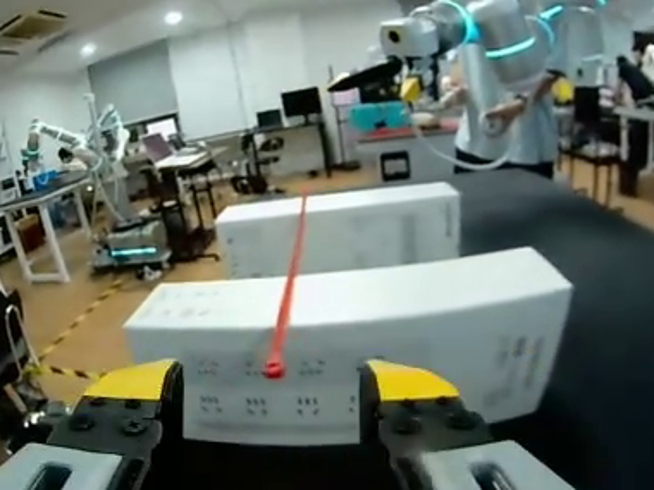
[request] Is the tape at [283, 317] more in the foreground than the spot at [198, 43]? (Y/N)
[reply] Y.
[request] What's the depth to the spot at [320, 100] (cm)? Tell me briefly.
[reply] 451 centimetres from the camera.
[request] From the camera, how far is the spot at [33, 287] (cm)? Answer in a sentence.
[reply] It's 235 centimetres away.
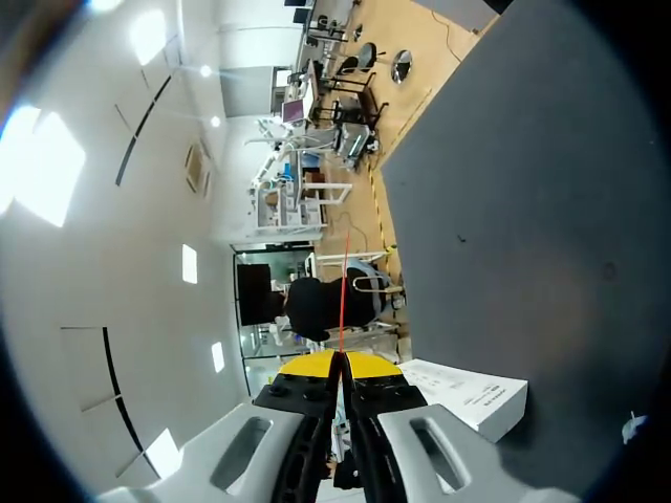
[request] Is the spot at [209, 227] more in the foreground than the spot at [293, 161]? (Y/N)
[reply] N.
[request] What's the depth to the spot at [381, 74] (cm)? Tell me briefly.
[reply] 177 centimetres from the camera.
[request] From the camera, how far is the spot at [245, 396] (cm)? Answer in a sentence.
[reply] It's 472 centimetres away.
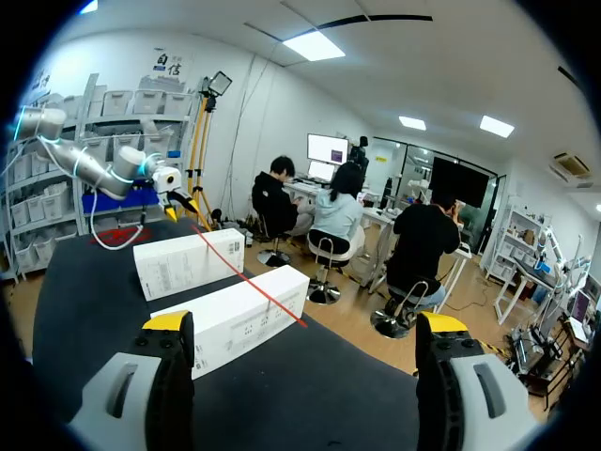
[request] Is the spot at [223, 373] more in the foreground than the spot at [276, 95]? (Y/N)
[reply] Y.
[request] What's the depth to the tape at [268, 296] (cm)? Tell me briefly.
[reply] 28 centimetres from the camera.
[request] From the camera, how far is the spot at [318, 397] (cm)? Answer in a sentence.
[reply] It's 23 centimetres away.
